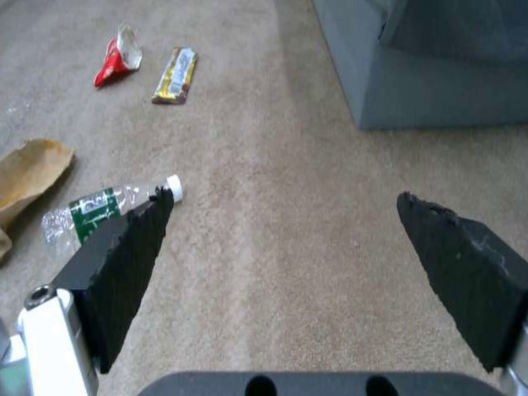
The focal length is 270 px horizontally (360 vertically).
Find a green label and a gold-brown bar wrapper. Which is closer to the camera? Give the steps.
Green label: pixel (92, 209), depth ≈ 35.3 cm
Gold-brown bar wrapper: pixel (176, 77), depth ≈ 63.2 cm
Depths: 35.3 < 63.2
Answer: green label
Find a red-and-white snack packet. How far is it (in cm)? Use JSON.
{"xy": [124, 55], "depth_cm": 64.2}
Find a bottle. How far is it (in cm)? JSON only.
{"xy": [69, 226], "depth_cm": 34.1}
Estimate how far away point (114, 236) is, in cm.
8.4
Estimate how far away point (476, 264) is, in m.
0.082
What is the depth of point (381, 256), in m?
0.376
